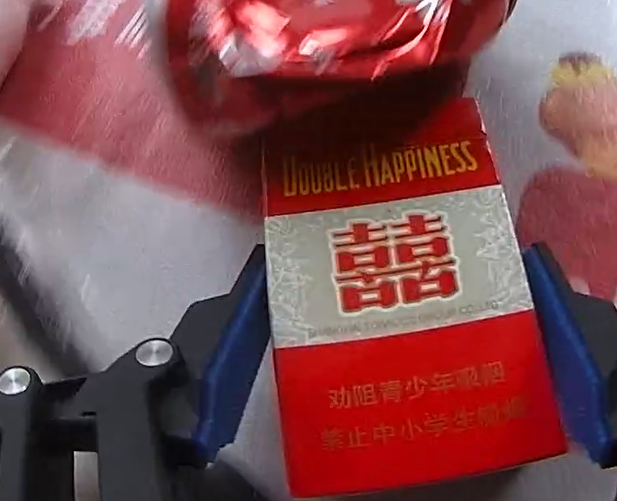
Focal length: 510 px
distance from the surface at 52,132 to the surface at 374,116?
1) 12.1 centimetres
2) 45.9 centimetres
3) 89.2 centimetres
4) 23.6 centimetres
1
How much distance separates the camera from the surface at 374,116?
1) 24.1 centimetres
2) 16.8 centimetres
3) 11.7 centimetres
4) 34.7 centimetres
3
Guess how far the surface at 52,132 is from the lens.
1) 8.3 centimetres
2) 16.5 centimetres
2
What's the depth to the surface at 171,10?
1) 4.5 centimetres
2) 0.9 centimetres
3) 2.0 centimetres
4) 9.7 centimetres
4
Could you estimate how far the surface at 610,422 is from the camera?
1) 20.5 centimetres
2) 9.4 centimetres
3) 6.4 centimetres
4) 13.9 centimetres
3
